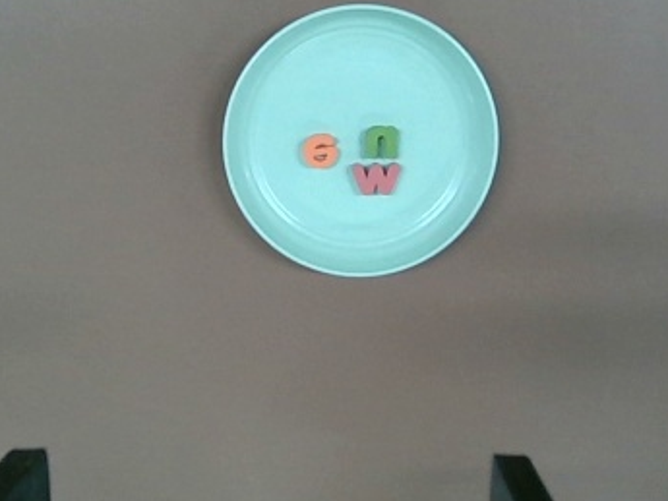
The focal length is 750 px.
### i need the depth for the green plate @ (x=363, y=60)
About 53.9 centimetres

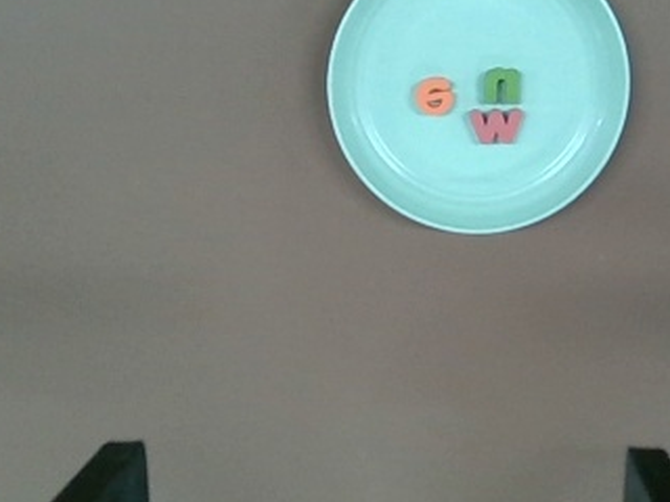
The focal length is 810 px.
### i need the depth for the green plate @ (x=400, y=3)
About 52.4 centimetres

